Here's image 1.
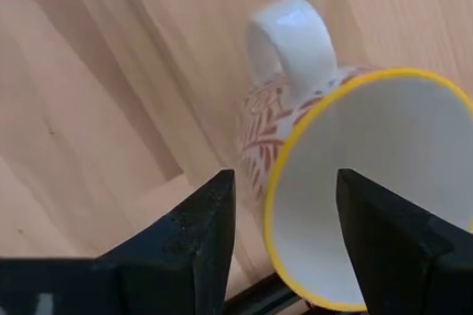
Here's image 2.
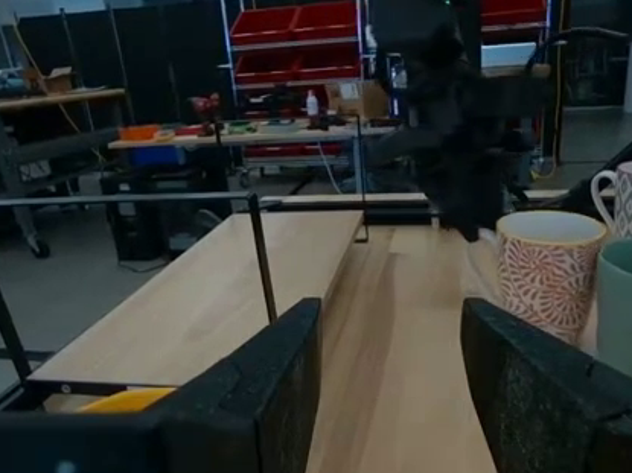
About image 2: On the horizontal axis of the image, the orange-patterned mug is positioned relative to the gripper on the right.
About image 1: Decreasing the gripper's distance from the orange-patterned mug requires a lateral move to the right.
